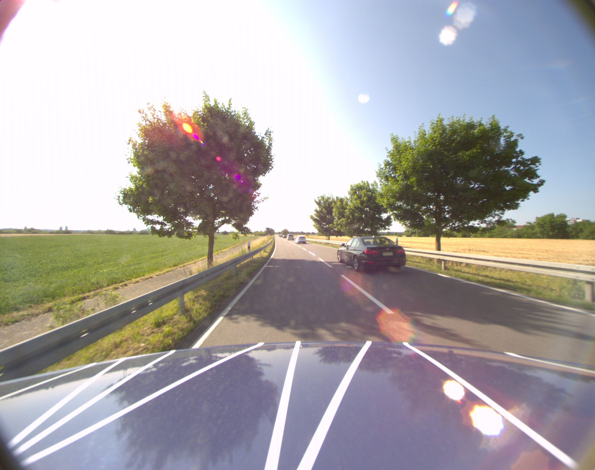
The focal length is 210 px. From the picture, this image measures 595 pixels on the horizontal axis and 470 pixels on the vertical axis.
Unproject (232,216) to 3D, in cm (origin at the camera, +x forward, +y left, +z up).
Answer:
(1171, 368, 114)

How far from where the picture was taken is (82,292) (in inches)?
429

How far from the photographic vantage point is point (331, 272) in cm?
905

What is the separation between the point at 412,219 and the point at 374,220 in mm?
12311

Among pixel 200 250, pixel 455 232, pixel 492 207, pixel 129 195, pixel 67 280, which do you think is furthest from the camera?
pixel 200 250

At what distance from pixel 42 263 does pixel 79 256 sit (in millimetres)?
5382

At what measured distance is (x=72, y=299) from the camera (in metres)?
9.73

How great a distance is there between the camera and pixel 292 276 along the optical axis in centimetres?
855

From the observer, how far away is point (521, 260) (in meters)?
20.7

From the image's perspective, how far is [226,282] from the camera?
7.50 m

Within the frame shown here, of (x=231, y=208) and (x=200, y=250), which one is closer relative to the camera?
(x=231, y=208)

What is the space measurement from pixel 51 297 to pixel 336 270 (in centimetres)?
1377

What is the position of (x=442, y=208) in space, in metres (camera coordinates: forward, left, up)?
(12.56, -8.61, 1.75)

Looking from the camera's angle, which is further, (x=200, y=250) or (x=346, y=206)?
(x=200, y=250)

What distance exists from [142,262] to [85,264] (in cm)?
407

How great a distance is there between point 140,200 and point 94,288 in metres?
5.61

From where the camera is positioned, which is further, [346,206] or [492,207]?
[346,206]

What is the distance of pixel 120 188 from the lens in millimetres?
11744

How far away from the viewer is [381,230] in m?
27.0

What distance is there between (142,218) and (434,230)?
51.5 feet

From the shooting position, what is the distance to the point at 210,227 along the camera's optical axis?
10.6 meters

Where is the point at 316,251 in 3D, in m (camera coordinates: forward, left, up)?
(20.56, -1.80, -1.39)

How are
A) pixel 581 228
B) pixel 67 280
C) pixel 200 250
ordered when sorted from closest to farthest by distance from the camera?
pixel 67 280, pixel 200 250, pixel 581 228
